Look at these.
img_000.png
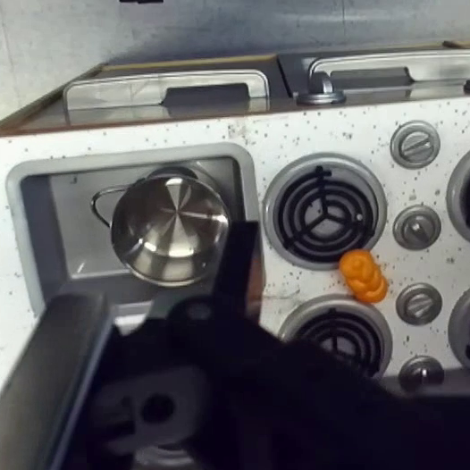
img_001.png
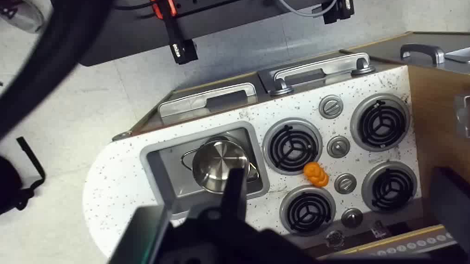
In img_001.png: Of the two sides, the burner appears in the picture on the right.
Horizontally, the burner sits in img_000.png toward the right.
